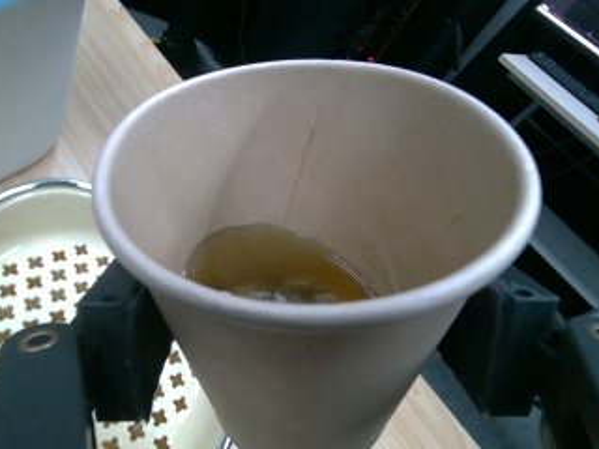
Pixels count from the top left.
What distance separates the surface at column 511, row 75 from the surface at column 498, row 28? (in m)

0.57 meters

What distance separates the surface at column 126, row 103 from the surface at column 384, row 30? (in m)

1.85 meters

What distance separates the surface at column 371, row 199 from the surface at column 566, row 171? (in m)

1.96 meters

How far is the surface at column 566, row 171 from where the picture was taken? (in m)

1.74 meters

